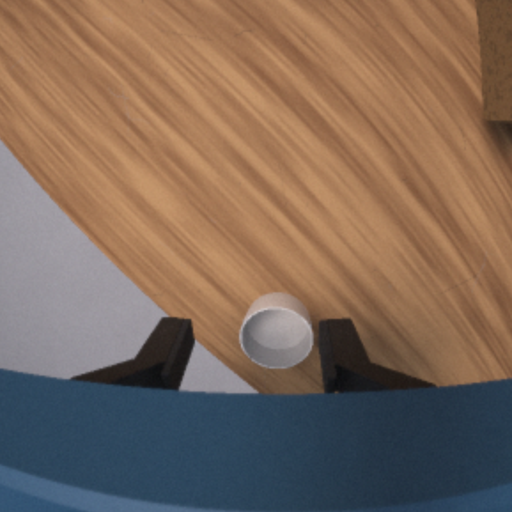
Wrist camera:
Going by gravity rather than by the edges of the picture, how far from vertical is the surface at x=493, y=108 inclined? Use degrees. 0
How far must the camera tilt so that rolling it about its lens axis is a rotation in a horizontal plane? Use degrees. 21
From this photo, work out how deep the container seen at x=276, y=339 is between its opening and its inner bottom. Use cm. 1.6
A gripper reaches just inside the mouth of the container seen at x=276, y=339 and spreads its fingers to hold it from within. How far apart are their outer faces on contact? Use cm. 3.7
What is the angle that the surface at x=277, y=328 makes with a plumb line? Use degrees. 90
